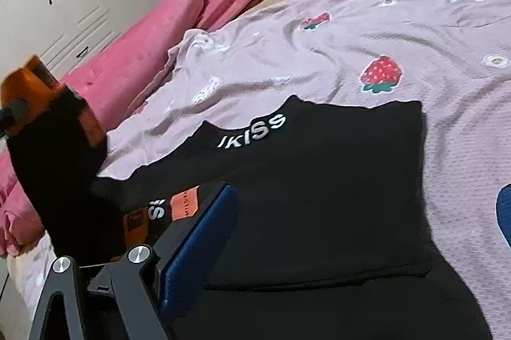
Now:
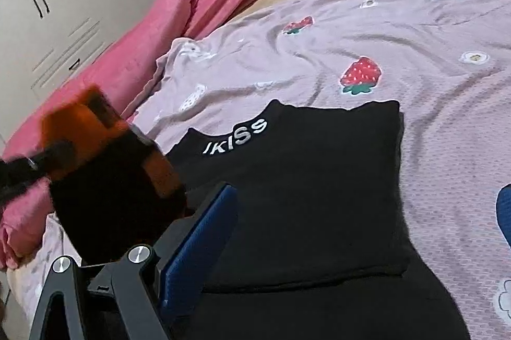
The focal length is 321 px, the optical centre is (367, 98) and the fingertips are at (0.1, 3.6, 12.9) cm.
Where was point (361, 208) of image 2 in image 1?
[384, 208]
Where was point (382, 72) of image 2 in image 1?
[403, 71]
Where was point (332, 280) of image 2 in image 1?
[352, 280]
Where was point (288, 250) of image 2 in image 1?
[307, 248]
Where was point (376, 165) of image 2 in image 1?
[397, 165]
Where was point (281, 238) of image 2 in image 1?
[299, 236]
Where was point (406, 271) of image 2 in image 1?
[431, 272]
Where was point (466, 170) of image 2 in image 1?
[490, 173]
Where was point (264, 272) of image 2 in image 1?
[280, 271]
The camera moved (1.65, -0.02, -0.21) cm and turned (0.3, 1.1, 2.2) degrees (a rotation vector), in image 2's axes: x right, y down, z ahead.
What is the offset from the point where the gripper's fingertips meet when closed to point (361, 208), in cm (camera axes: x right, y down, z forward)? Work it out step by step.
Same point in image 1: (384, 208)
Lens distortion: too large to triangulate
Estimated depth ≈ 23.1 cm
Right of the camera ≈ -0.5 cm
Down from the camera ≈ 8.3 cm
Offset = (right, down, depth) - fingertips = (-0.5, 8.3, 23.1) - (0.1, 3.6, 12.9) = (-0.6, 4.7, 10.2) cm
Between the fingers? no
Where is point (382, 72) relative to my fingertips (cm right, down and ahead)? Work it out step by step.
Same point in image 1: (403, 71)
Lens distortion: small
Corrected for the turn = (403, 71) rotated by (-0.3, -1.1, -2.2) degrees = (396, 72)
Parallax in x = 396 - 382 = 14 px
Pixels from centre = 396 - 367 = 29 px
Depth = (focal length × move right - pixels from centre × move ahead) / parallax = (321 × 1.65 - 29 × (-0.21)) / 14 = (529.65 - (-6.09)) / 14 = 535.74 / 14 = 38.3 cm
Right of the camera = (x - centre x) × depth / focal length = (382 - 367) × 38.3 / 321 = 1.8 cm
Down from the camera = (y - centre y) × depth / focal length = (72 - 98) × 38.3 / 321 = -3.1 cm
Offset = (right, down, depth) - fingertips = (1.8, -3.1, 38.3) - (0.1, 3.6, 12.9) = (1.7, -6.7, 25.4) cm
Between the fingers? no
